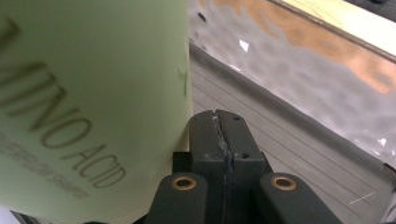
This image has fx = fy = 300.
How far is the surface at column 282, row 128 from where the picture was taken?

Approx. 20.1 cm.

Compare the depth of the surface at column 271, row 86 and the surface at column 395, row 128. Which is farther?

The surface at column 271, row 86.

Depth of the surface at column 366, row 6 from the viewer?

Approx. 113.5 cm.

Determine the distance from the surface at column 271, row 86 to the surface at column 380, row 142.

Approx. 7.5 cm.

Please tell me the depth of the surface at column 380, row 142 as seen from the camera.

Approx. 17.8 cm.

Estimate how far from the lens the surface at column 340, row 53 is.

Approx. 15.3 cm.

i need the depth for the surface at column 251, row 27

Approx. 18.0 cm.

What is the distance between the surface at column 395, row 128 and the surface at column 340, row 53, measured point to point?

Approx. 5.4 cm.

